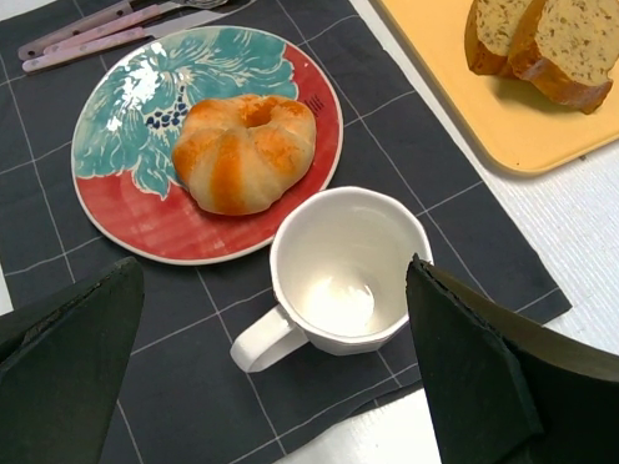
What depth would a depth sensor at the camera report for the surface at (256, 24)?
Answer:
45.0 cm
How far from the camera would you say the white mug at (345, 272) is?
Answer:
32.5 cm
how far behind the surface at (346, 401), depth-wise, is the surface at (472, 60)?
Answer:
9.1 cm
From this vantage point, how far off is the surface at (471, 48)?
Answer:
41.6 cm
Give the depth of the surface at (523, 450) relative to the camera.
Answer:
8.7 cm
